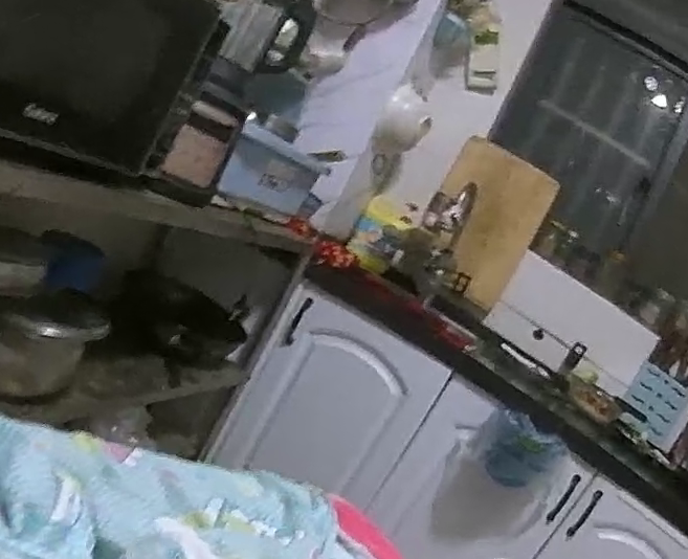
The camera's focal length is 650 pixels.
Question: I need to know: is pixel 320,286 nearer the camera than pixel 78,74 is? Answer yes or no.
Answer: no

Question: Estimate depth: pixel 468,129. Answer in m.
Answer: 2.02

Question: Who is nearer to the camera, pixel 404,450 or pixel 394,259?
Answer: pixel 404,450

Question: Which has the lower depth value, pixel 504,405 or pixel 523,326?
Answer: pixel 504,405

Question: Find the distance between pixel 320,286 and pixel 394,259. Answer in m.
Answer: 0.53

